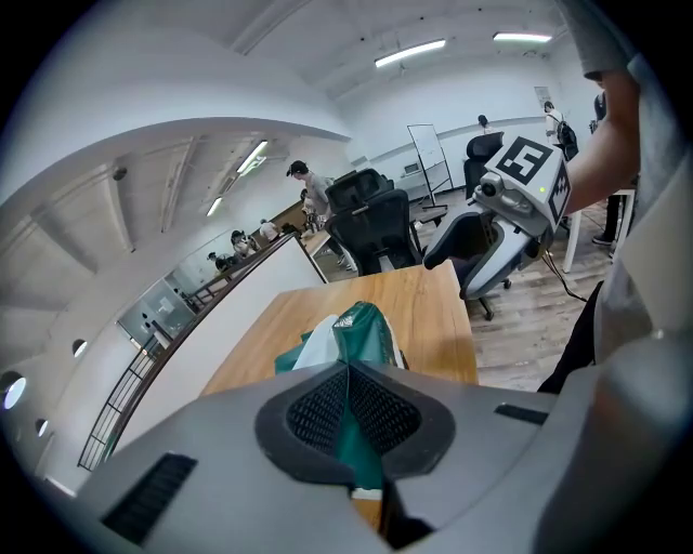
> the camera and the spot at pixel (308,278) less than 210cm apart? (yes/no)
yes
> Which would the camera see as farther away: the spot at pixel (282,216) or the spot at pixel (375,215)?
the spot at pixel (282,216)
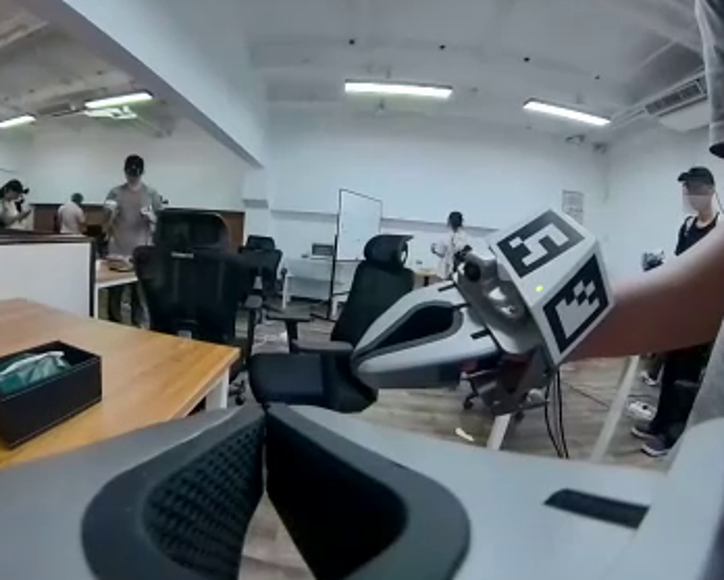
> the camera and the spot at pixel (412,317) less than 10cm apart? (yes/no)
no
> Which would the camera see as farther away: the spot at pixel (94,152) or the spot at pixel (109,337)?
the spot at pixel (94,152)
